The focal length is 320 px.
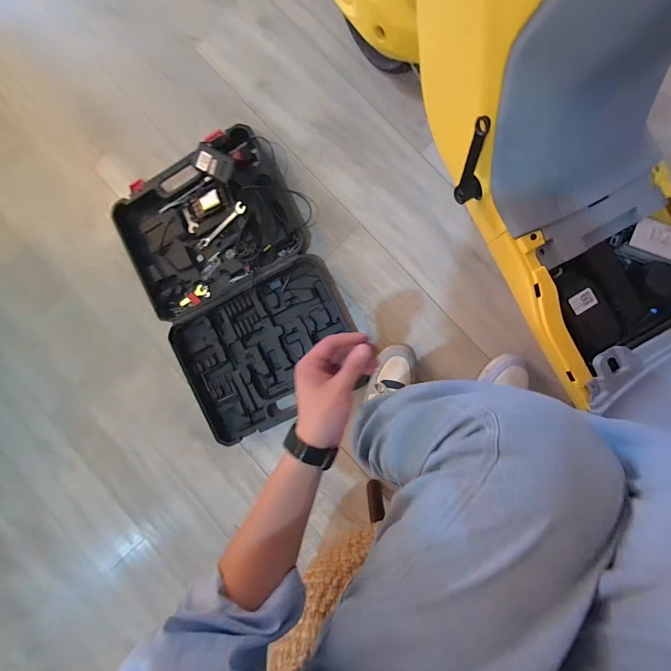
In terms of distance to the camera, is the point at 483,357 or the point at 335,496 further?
the point at 335,496

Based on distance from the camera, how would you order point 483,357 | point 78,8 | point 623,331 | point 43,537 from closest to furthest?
point 623,331 → point 483,357 → point 78,8 → point 43,537

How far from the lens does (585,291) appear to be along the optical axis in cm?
45.6

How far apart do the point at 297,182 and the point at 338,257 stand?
0.200 m

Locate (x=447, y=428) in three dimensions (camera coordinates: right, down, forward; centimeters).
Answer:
(11.7, 9.8, 33.8)

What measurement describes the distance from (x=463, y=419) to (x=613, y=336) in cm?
31.2

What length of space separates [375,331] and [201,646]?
1.968 ft

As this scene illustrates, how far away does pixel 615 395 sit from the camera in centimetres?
42.7

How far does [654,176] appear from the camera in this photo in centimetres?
44.8

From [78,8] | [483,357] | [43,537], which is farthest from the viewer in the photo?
[43,537]

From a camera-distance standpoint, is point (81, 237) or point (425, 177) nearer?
point (425, 177)

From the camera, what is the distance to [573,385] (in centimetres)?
44.3

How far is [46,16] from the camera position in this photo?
0.819 meters

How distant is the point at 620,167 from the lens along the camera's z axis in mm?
416

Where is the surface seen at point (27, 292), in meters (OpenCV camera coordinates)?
(-0.847, -0.119, 0.884)

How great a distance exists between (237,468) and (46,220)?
2.703 ft

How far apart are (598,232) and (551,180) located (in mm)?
110

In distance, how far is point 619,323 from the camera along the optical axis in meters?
0.465

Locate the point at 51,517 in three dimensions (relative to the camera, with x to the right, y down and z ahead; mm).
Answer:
(-803, 516, 908)

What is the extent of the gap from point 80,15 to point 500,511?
52.43 inches

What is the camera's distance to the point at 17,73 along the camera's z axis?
85.7cm

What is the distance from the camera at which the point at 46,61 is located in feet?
2.769

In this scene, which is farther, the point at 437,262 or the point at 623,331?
the point at 437,262
